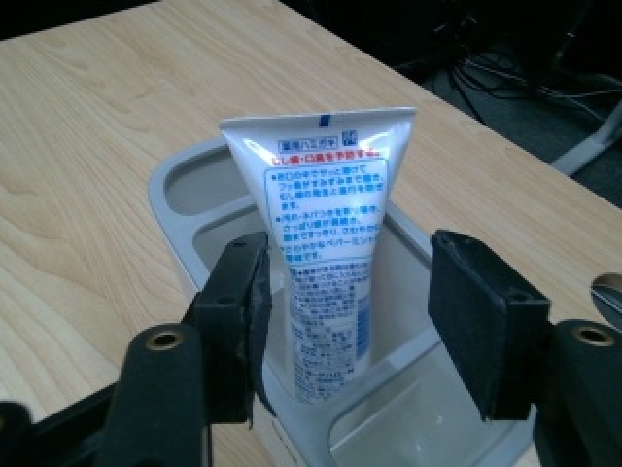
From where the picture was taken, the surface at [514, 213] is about 32 centimeters away.
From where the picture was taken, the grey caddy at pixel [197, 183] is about 17 centimeters away.
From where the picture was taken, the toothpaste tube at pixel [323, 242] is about 12 centimeters away.
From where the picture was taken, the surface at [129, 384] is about 6 centimeters away.
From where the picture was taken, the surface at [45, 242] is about 27 centimeters away.
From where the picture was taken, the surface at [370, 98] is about 40 centimeters away.
